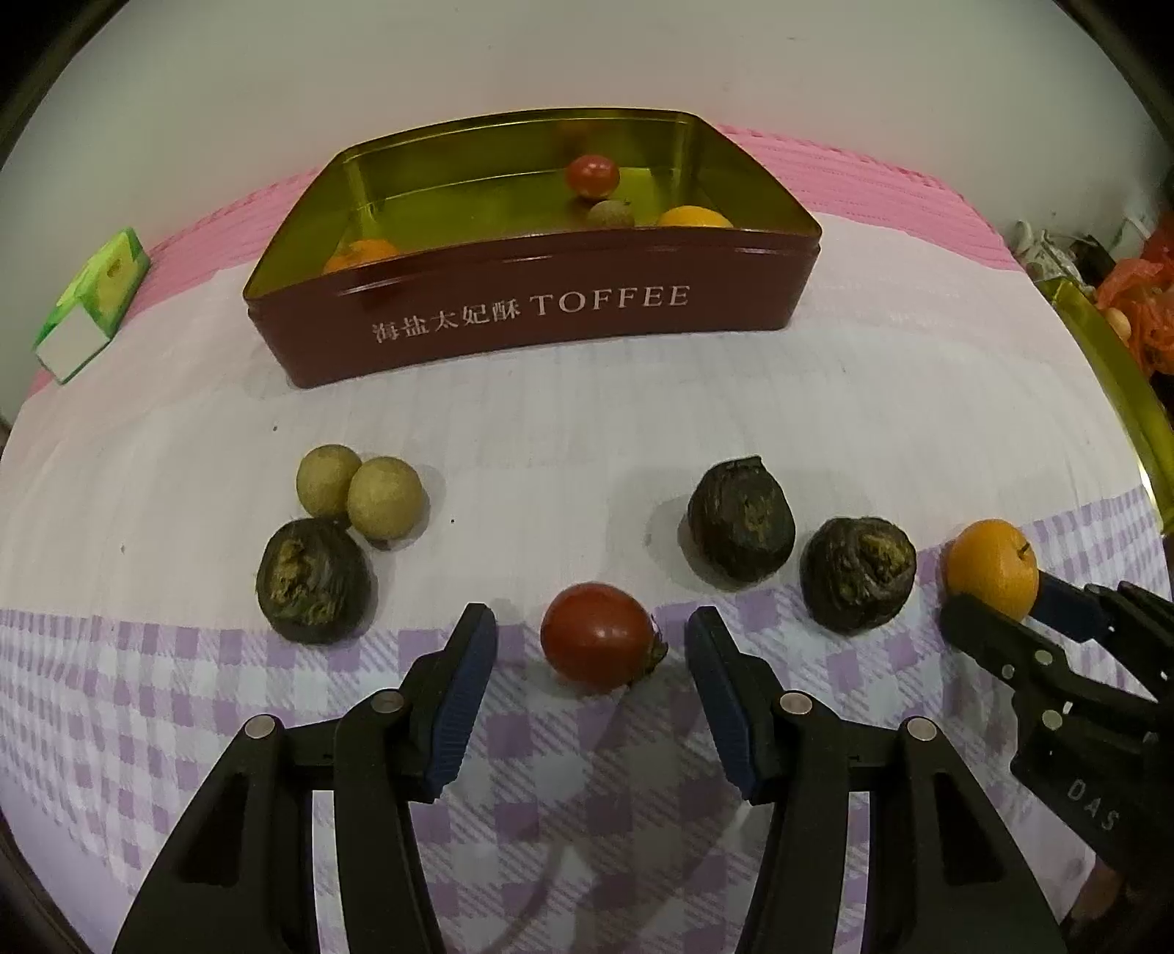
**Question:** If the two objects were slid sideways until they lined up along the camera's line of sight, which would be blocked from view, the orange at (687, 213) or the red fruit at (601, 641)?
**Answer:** the orange

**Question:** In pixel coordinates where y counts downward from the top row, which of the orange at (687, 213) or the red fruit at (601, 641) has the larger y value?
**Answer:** the red fruit

